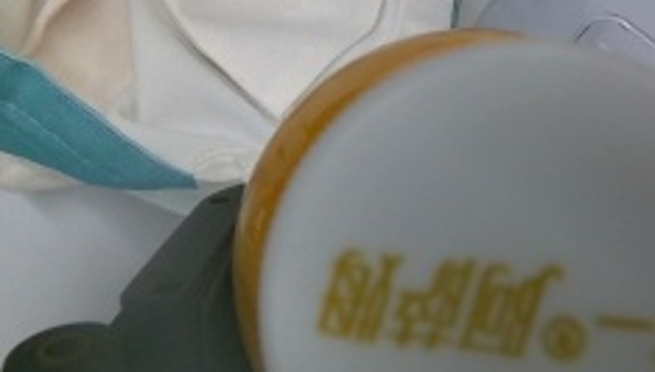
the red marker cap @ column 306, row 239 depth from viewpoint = No red marker cap visible.
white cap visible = Yes.
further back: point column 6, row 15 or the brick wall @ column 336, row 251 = Not in frame.
